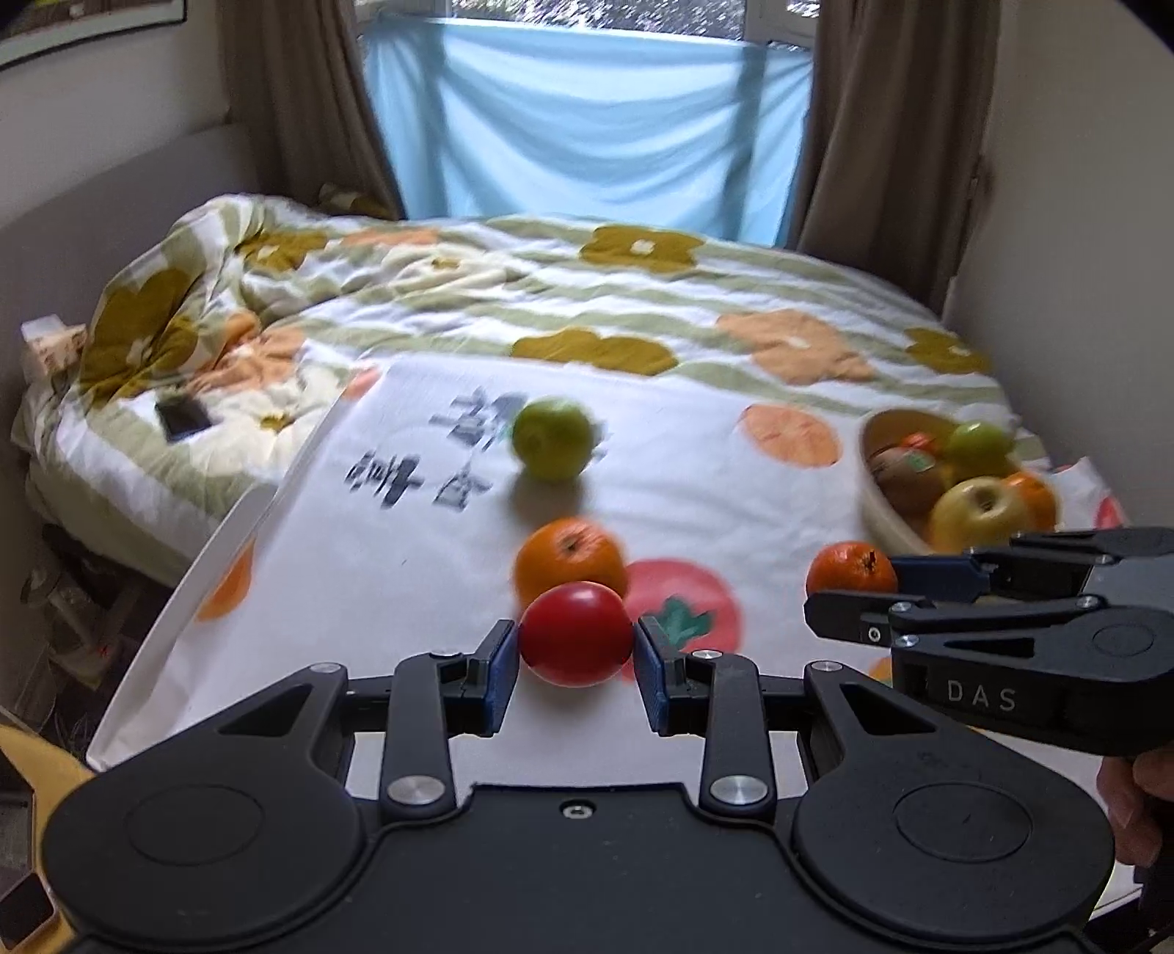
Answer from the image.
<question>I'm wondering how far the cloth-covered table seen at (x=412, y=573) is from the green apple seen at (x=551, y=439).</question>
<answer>The green apple seen at (x=551, y=439) and the cloth-covered table seen at (x=412, y=573) sit about 112 mm from each other.</answer>
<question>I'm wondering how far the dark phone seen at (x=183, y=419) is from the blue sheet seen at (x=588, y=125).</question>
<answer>The blue sheet seen at (x=588, y=125) and the dark phone seen at (x=183, y=419) sit about 1288 mm from each other.</answer>
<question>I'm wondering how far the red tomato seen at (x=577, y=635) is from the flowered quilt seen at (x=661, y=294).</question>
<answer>The flowered quilt seen at (x=661, y=294) and the red tomato seen at (x=577, y=635) sit about 945 mm from each other.</answer>
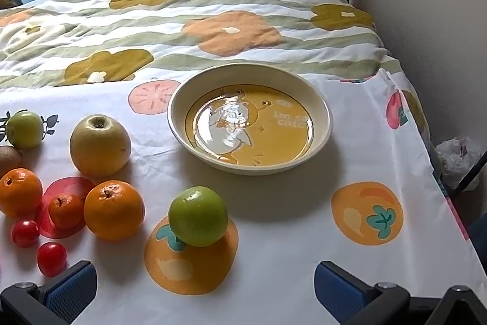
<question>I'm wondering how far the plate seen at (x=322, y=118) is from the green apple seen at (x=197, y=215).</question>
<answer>The green apple seen at (x=197, y=215) and the plate seen at (x=322, y=118) sit about 206 mm from each other.</answer>
